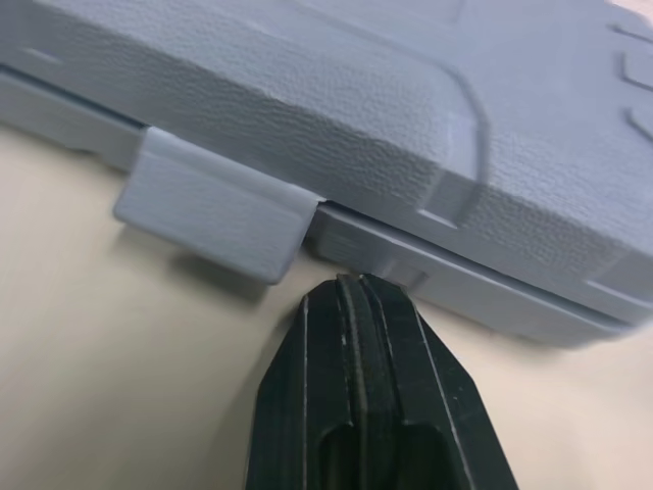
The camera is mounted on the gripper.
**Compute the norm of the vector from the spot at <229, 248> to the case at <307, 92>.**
My estimate is 0.031 m.

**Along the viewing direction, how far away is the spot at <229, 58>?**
Around 0.068 m.

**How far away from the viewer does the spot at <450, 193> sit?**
About 0.069 m from the camera.

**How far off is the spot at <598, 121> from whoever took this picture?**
Roughly 0.079 m from the viewpoint.

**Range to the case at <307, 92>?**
The case at <307, 92> sits about 0.067 m away.

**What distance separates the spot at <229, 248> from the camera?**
It's about 0.075 m away.

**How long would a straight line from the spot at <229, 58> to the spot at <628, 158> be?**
It's about 0.076 m.

